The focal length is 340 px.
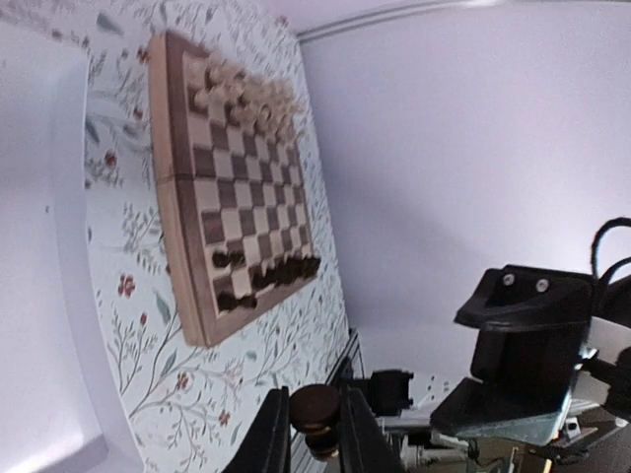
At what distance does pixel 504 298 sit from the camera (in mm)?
160

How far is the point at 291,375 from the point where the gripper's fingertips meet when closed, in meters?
0.380

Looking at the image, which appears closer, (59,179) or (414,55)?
(59,179)

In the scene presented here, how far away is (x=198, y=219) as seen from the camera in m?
0.270

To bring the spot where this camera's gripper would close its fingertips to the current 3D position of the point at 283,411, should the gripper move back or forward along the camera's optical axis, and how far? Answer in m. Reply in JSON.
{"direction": "back", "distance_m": 0.017}

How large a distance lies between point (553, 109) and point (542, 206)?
8.72 inches

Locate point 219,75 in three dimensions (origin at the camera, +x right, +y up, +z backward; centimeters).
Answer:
(-9.4, 15.7, -30.5)

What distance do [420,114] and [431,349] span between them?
54.1cm

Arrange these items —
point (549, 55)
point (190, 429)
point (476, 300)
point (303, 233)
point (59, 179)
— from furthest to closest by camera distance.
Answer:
point (549, 55), point (303, 233), point (190, 429), point (59, 179), point (476, 300)

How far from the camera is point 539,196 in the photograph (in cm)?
62.0

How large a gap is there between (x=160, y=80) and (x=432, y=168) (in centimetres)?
59.0

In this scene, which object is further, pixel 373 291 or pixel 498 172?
pixel 373 291

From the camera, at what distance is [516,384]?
0.156m

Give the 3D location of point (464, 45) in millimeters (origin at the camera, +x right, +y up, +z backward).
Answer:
(345, 423, -631)

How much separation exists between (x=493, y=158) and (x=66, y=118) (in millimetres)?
732

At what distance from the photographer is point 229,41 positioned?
1.303ft

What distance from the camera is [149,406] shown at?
0.688 feet

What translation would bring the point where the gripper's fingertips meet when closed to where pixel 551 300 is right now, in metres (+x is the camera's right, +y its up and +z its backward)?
(0.111, 0.020, -0.034)

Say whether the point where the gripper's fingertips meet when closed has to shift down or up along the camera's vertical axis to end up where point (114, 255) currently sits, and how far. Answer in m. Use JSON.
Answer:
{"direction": "up", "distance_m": 0.035}

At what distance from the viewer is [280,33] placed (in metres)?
0.590

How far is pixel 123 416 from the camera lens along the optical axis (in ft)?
0.503

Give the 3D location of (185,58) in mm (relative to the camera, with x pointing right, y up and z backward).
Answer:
(-118, 161, -270)

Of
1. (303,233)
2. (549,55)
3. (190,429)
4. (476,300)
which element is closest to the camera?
(476,300)

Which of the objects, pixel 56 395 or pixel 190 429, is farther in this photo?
pixel 190 429

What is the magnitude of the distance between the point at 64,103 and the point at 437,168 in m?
0.679

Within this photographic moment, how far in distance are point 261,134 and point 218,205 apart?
145 mm

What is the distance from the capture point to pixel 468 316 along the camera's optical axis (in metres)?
0.121
